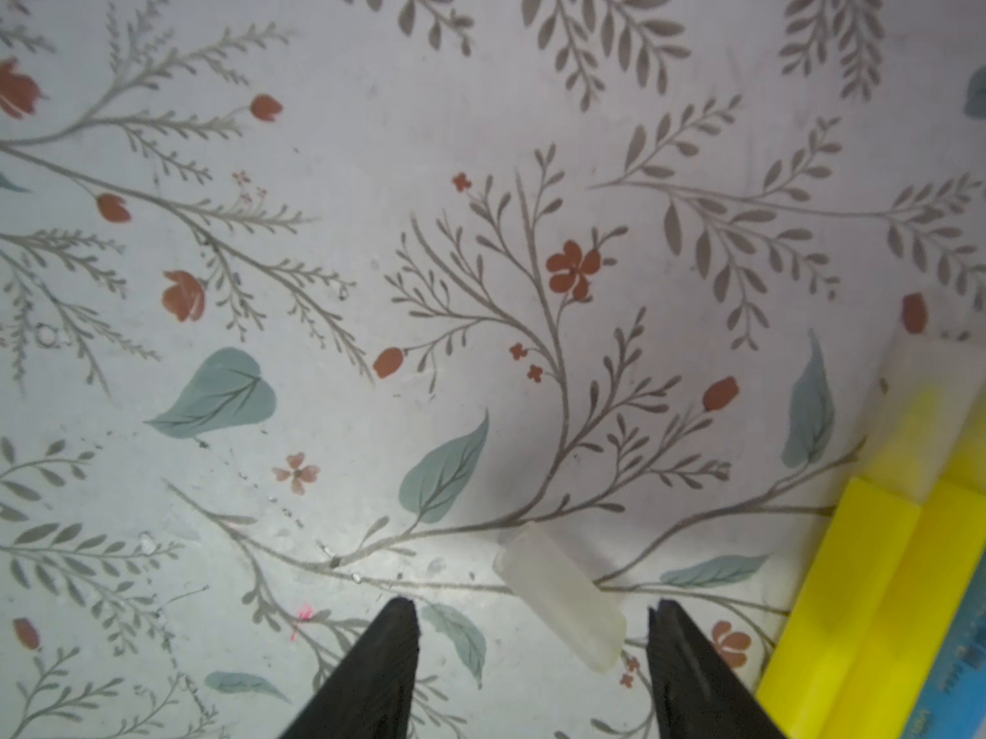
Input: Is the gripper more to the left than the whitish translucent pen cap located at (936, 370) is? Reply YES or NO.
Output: YES
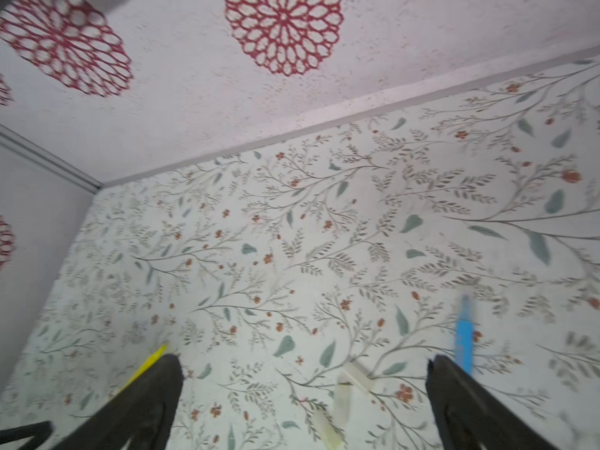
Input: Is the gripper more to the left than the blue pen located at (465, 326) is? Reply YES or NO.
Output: YES
